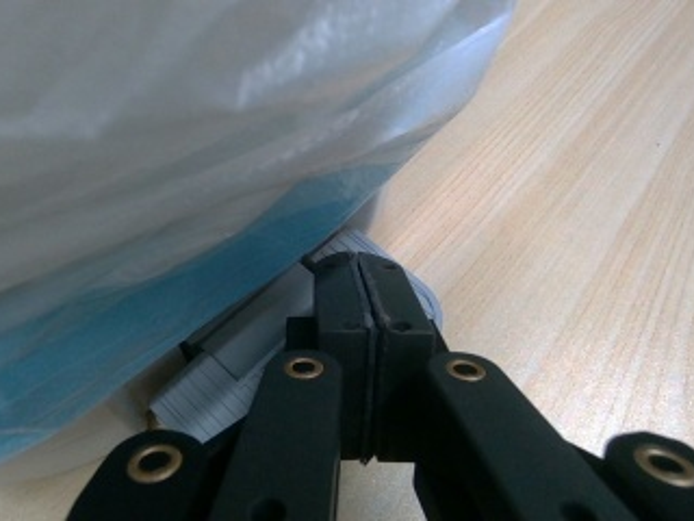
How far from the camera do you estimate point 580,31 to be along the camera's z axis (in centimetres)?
23.8

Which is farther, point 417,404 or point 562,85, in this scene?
point 562,85

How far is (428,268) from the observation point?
0.143 meters

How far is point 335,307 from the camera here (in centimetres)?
8.3

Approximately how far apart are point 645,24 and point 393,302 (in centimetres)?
24.7

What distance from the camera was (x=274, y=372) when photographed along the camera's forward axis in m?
0.067

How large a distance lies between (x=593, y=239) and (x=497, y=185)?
0.034 meters

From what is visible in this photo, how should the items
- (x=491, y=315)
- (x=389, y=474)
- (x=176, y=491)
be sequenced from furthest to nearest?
(x=491, y=315), (x=389, y=474), (x=176, y=491)

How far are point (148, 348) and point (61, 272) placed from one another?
0.083ft

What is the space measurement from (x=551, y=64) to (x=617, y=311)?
5.19 inches

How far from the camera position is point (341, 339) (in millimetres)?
75

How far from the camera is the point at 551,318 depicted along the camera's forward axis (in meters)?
0.135

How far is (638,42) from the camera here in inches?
9.17

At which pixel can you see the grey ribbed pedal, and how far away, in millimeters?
(215, 376), 89 millimeters

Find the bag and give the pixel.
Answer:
[122,131]

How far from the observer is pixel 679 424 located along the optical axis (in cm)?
11.8

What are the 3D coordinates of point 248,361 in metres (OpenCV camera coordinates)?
(-0.020, 0.020, 0.092)

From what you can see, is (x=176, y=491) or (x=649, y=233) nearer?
(x=176, y=491)

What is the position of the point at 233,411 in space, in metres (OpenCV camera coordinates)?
(-0.021, 0.028, 0.085)
